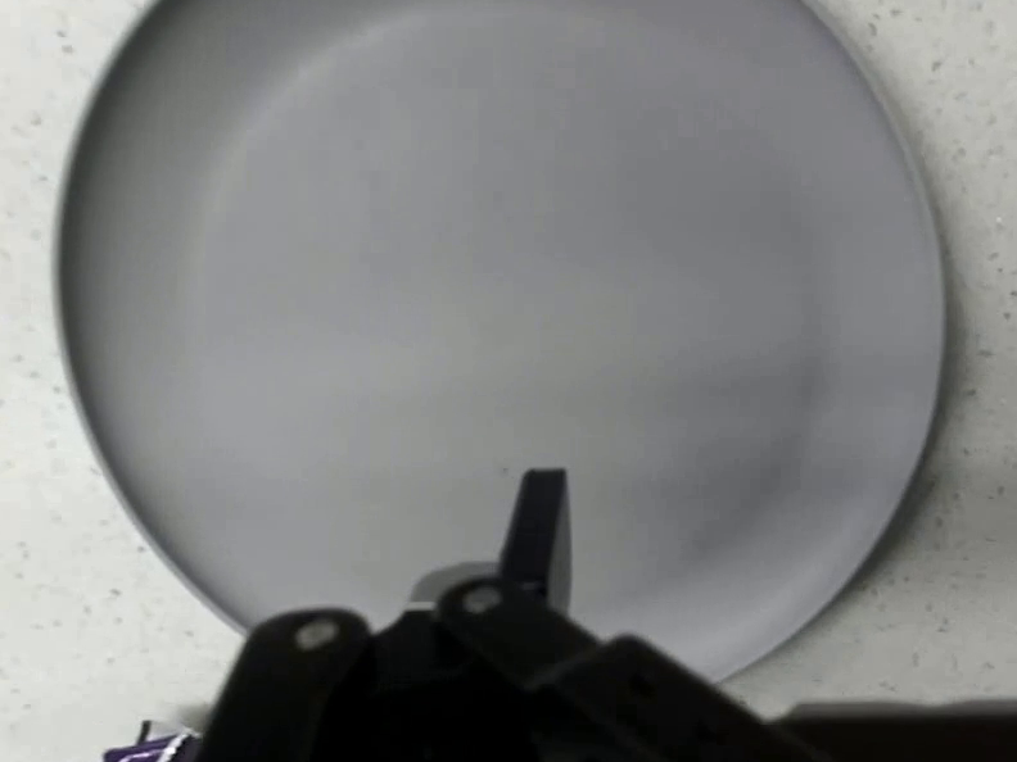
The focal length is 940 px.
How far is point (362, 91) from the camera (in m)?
0.27
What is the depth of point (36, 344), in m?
0.30
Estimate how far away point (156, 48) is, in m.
0.26
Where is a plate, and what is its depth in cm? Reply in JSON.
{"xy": [497, 222], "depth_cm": 28.5}
